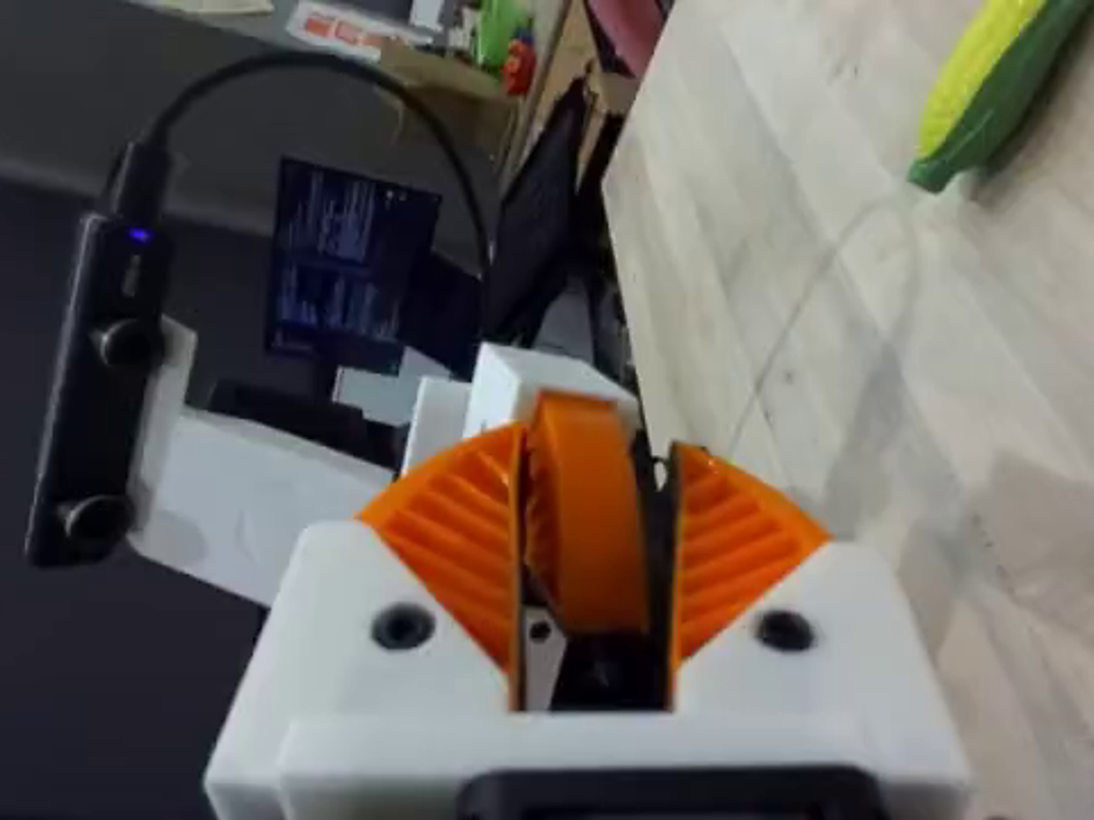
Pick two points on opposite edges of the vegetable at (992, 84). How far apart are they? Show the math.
Physical size ≈ 3.5 cm
Endpoints: (947, 57), (1030, 108)
Size in the image = √((1030 − 947)² + (108 − 57)²) = 97 px
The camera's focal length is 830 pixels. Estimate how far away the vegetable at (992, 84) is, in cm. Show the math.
Depth = focal length × physical size ÷ size in the image = 830 × 3.5 ÷ 97 = 29.9 cm
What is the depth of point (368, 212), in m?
2.047
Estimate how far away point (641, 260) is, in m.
0.704
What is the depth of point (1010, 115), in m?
0.301
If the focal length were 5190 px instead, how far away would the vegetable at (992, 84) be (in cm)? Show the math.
Depth = focal length × physical size ÷ size in the image = 5190 × 3.5 ÷ 97 = 187.3 cm
